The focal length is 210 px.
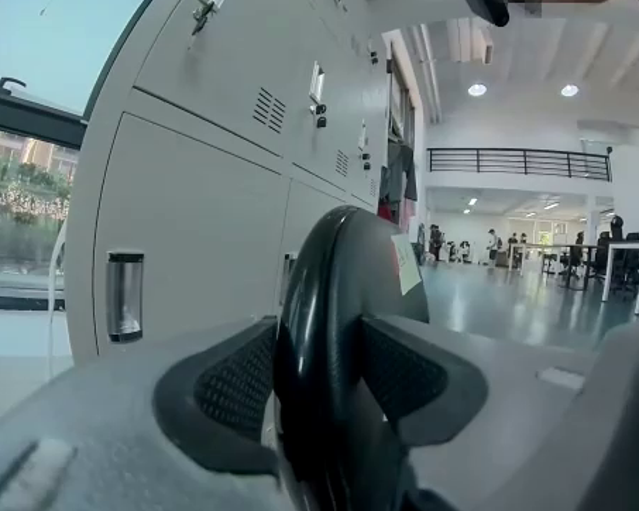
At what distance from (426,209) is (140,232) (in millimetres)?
7481

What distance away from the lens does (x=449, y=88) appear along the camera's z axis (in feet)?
14.885

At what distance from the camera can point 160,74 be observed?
0.148 meters

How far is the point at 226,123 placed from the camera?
24.0 centimetres

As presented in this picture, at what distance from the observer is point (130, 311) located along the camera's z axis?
0.641 ft

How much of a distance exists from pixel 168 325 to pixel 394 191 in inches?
63.73

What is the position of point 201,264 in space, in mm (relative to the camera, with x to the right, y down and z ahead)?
(-156, 17, 264)

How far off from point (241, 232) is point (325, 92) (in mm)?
387

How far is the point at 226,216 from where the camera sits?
0.282 m

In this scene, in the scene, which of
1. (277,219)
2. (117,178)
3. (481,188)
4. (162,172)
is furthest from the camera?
(481,188)

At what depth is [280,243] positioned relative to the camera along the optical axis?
392 mm

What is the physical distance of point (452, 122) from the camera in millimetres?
5134

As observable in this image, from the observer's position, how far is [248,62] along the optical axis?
0.233m

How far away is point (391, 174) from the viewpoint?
60.37 inches

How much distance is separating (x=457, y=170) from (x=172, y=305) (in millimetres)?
7253

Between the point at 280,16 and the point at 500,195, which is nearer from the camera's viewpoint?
the point at 280,16

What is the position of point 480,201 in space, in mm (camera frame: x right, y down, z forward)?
(4992, -1478, 5555)

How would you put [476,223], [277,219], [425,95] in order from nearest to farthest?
[277,219] → [425,95] → [476,223]

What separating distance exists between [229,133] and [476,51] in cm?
653.1

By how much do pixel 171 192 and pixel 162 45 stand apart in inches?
7.00

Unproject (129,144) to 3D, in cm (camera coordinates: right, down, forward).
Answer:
(-19.6, -10.3, 15.3)

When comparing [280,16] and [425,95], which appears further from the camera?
[425,95]

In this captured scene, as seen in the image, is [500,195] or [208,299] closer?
[208,299]
